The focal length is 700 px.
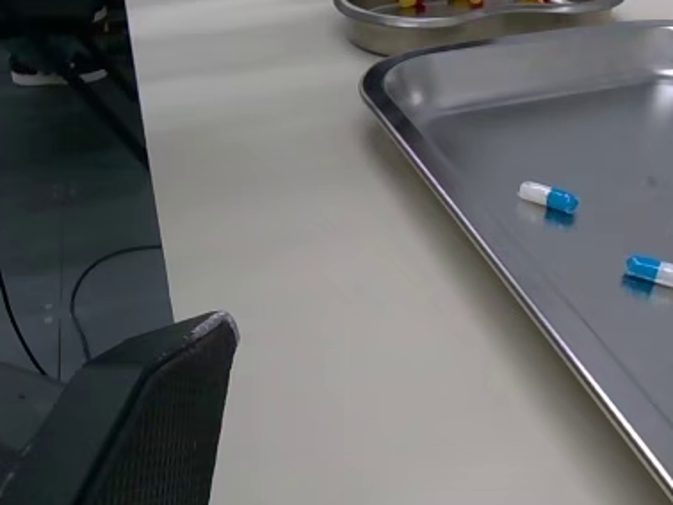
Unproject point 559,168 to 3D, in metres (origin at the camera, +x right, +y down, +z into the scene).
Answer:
(0.096, -0.037, 0.294)

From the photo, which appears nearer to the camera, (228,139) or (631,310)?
(631,310)

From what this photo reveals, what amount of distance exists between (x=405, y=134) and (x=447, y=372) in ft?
0.351

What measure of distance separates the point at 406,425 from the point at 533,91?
0.717 ft

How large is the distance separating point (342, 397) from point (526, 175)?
0.139 m

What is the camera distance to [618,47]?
0.350m

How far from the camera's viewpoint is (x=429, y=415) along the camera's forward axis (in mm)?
193

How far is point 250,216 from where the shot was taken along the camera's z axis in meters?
0.283

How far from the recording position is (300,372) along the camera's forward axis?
21.1 cm

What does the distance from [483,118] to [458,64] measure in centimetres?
2.9

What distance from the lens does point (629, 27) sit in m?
0.350

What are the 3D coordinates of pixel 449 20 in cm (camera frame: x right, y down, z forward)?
(6.2, -12.7, 38.2)

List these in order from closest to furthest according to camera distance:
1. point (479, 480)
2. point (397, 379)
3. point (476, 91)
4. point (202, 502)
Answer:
point (202, 502) → point (479, 480) → point (397, 379) → point (476, 91)

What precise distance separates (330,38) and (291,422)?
297 millimetres

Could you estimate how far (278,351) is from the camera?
219 millimetres

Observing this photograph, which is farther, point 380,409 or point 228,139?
point 228,139

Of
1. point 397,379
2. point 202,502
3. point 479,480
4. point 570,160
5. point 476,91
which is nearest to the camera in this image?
point 202,502

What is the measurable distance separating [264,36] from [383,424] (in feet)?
1.026

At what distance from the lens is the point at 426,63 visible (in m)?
0.332

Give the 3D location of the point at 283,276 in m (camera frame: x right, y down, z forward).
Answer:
(-0.018, 0.009, 0.249)

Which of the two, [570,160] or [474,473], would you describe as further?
[570,160]

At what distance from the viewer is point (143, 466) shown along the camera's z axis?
70mm

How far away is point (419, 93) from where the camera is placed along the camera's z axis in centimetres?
32.9
